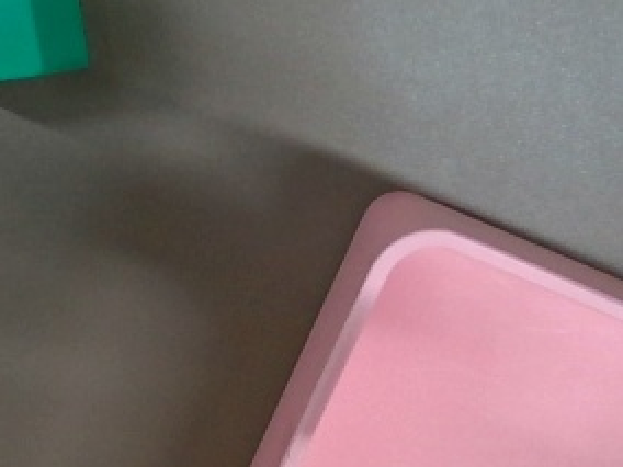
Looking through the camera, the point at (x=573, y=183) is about 10.8 inches away.
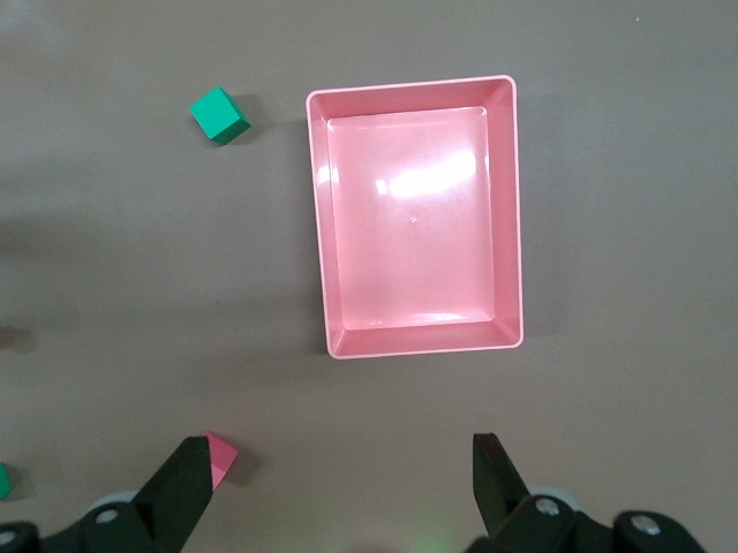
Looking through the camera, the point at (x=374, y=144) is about 23.9 inches away.
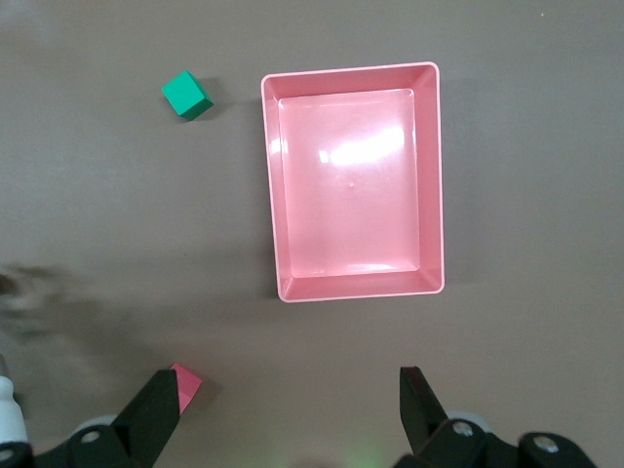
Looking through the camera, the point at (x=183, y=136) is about 24.3 inches away.
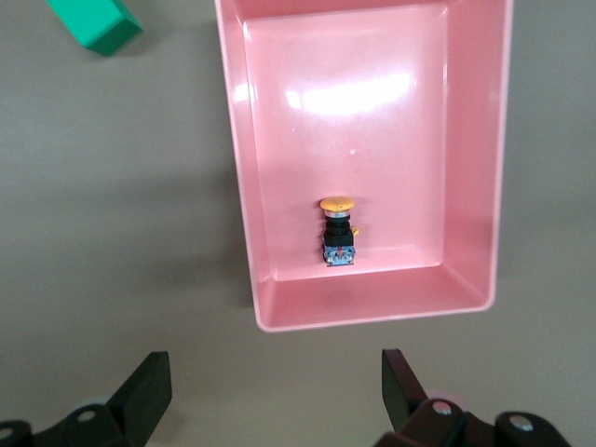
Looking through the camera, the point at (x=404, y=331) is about 18.8 inches away.
